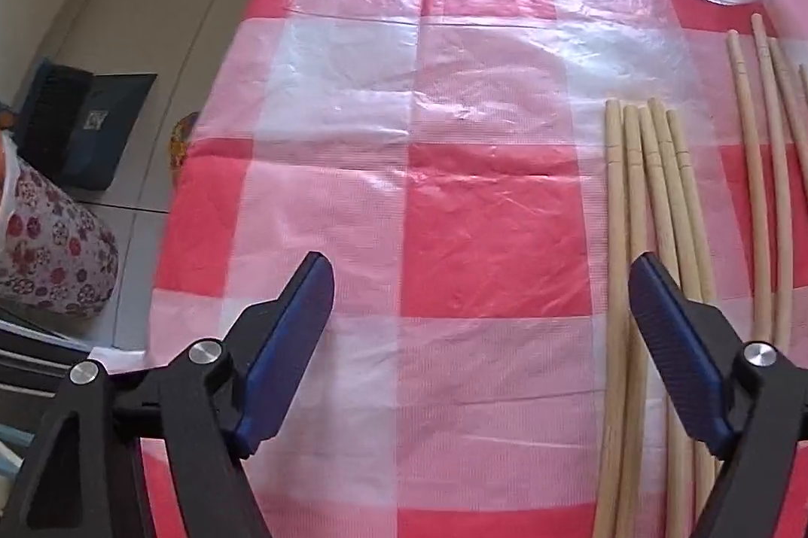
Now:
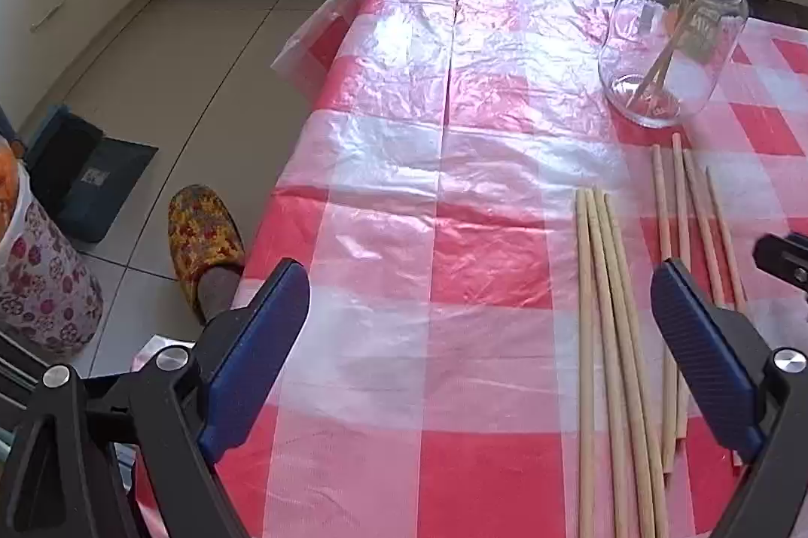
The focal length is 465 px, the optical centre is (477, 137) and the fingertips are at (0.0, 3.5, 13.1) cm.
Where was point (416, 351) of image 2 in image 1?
[380, 396]
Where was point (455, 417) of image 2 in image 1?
[442, 487]
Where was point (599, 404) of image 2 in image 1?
[650, 456]
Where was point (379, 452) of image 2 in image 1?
[341, 536]
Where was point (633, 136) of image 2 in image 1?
[700, 18]
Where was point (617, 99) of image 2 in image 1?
out of view
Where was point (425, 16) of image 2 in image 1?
out of view
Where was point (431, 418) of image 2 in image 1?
[409, 491]
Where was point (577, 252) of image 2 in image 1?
[618, 212]
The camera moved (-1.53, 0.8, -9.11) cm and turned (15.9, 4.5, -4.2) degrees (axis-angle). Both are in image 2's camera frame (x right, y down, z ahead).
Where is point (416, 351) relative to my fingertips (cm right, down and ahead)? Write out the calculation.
Match in image 1: (380, 396)
Lens distortion: large, but it has little effect on this depth
Without the rotation = (380, 396) rotated by (-15.9, -4.5, 4.2) degrees = (283, 600)
Disparity in y = 600 − 351 = 249 px
Pixels from centre = 600 − 137 = 463 px
Depth = (focal length × move down − pixels from centre × move ahead) ÷ disparity = (465 × 0.8 − 463 × (-9.11)) ÷ 249 = (372 − (-4217.93)) ÷ 249 = 4589.93 ÷ 249 = 18.4 cm
Right of the camera ≈ -2.7 cm
Down from the camera ≈ 9.2 cm
From the fingertips = (right, down, depth) − fingertips = (-2.7, 9.2, 18.4) − (0.0, 3.5, 13.1) = (-2.7, 5.7, 5.3) cm
Between the fingers? no
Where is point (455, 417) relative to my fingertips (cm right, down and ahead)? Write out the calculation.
Match in image 1: (442, 487)
Lens distortion: too large to triangulate
Depth ≈ 15.9 cm
Right of the camera ≈ -0.9 cm
Down from the camera ≈ 11.0 cm
From the fingertips = (right, down, depth) − fingertips = (-0.9, 11.0, 15.9) − (0.0, 3.5, 13.1) = (-0.9, 7.5, 2.8) cm
Between the fingers? no
